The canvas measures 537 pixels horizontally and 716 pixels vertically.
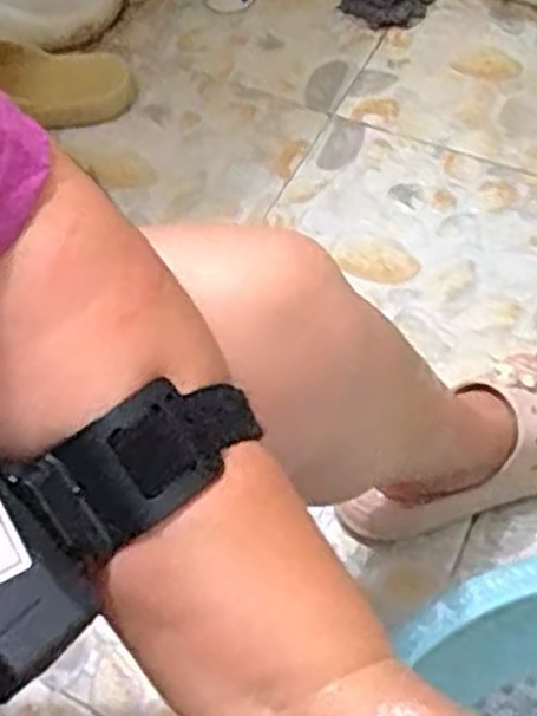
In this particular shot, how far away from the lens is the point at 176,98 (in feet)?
3.412

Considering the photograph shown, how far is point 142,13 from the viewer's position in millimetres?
1121

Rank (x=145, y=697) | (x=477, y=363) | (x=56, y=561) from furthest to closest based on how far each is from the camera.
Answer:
(x=477, y=363)
(x=145, y=697)
(x=56, y=561)

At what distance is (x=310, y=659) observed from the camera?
28.1cm

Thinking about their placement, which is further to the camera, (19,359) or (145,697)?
(145,697)

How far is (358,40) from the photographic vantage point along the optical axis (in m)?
1.044

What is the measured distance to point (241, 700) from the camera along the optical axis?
28.5cm

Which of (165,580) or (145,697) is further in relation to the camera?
(145,697)

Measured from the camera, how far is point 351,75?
1.025m

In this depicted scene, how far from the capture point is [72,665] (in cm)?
73.9

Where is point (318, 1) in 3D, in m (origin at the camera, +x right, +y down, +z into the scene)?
(0.060, -0.442, 1.094)

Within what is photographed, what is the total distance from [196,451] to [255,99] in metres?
0.799

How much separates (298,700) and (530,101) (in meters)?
0.834

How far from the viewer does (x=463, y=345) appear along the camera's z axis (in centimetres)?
82.4

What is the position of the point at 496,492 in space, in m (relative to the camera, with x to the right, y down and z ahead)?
(0.180, 0.104, 0.734)

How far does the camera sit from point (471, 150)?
94.7 centimetres

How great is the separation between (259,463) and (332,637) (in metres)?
0.056

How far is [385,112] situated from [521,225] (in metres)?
0.212

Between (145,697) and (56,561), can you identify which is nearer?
(56,561)

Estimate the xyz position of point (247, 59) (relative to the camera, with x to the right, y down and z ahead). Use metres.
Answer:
(-0.026, -0.354, 1.063)

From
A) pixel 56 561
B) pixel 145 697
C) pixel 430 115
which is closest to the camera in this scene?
pixel 56 561

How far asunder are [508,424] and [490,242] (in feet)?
0.818
